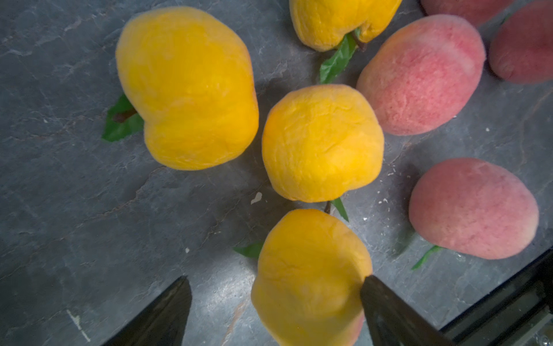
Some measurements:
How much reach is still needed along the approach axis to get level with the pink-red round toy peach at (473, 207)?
About 5.0 cm
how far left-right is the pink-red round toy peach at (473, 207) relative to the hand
14.1 cm to the right
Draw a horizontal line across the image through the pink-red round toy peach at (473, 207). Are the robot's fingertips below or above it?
Below
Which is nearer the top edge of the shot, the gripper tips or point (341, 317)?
The gripper tips
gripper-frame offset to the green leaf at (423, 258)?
14.5 cm to the right, 6.5 cm down, 7.1 cm forward
